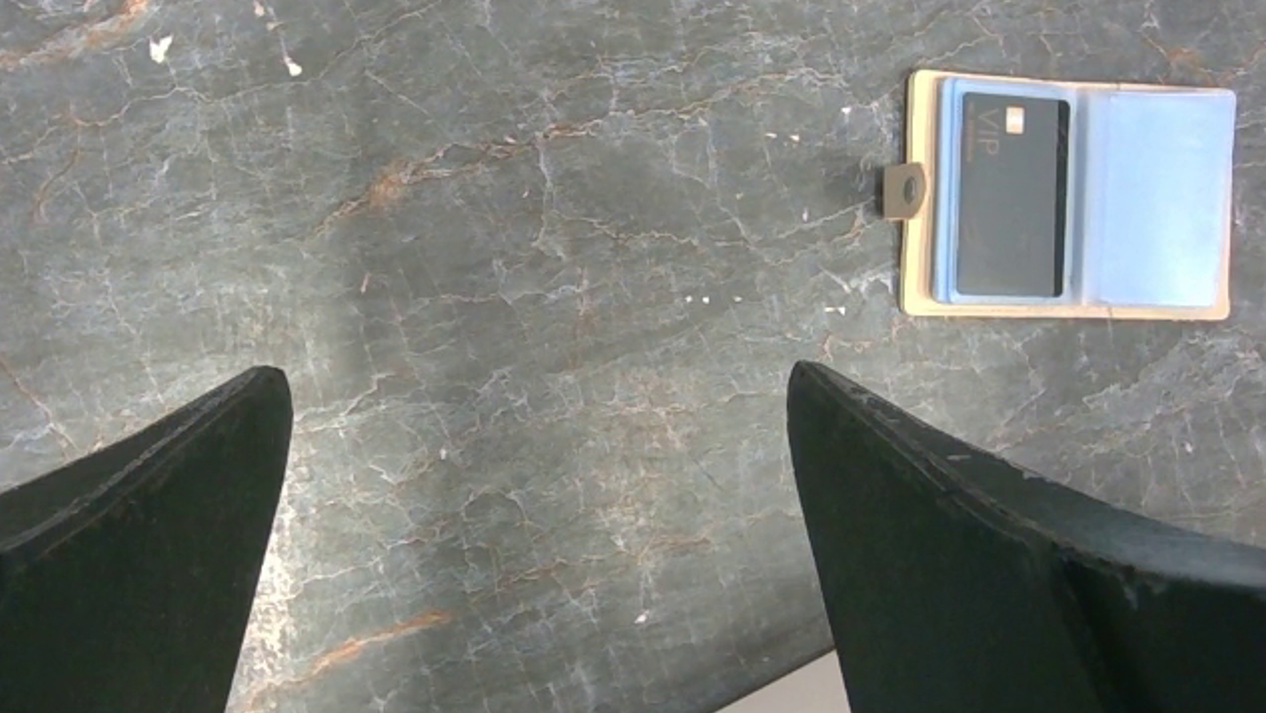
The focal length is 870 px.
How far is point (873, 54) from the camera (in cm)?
36.5
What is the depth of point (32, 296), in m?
0.309
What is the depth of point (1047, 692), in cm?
7.2
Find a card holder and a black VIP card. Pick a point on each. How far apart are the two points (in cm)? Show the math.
Card holder: at (1083, 224), depth: about 37.6 cm
Black VIP card: at (1011, 146), depth: about 36.8 cm
Difference across the image: about 4.9 cm
Depth difference = 37.6 - 36.8 = 0.8 cm
Straight-line distance = sqrt(difference across the image^2 + depth difference^2) = sqrt(4.9^2 + 0.8^2) = 5.0 cm
